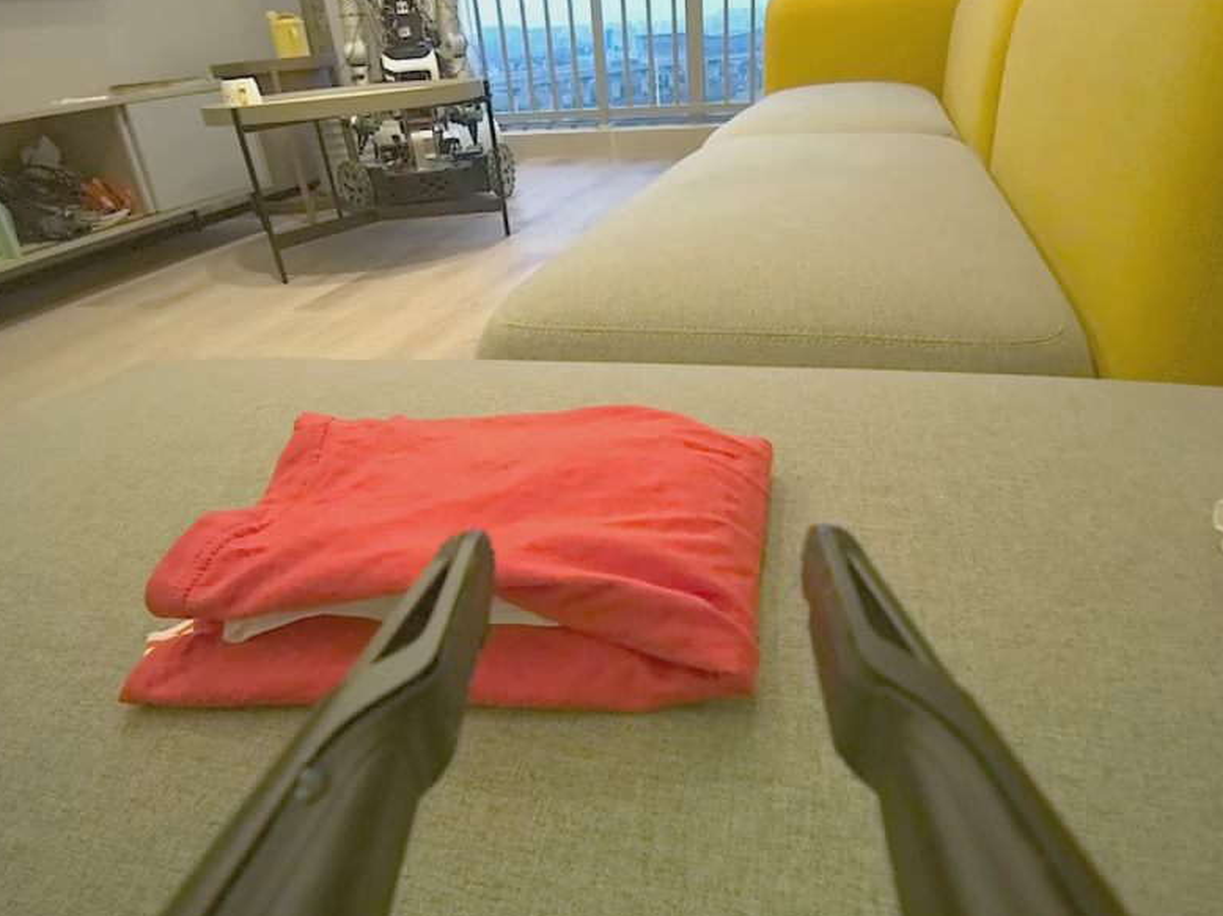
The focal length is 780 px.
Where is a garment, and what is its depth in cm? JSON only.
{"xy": [609, 490], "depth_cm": 27.0}
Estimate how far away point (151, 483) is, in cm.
40.0
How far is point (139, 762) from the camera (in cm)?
24.8
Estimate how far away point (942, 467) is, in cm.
34.6
